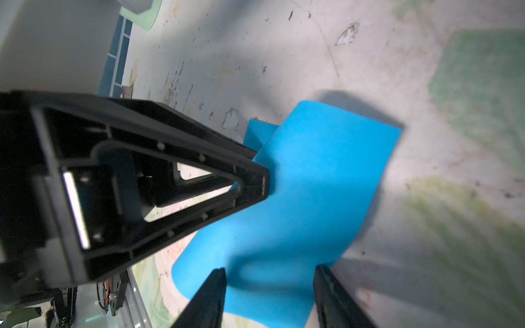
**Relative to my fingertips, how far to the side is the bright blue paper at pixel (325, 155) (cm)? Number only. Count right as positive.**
2.9

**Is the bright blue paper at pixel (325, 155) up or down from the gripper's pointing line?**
up

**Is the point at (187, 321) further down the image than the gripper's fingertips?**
yes

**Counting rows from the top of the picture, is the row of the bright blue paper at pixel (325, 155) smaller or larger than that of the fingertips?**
smaller

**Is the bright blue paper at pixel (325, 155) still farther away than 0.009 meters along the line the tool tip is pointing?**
yes

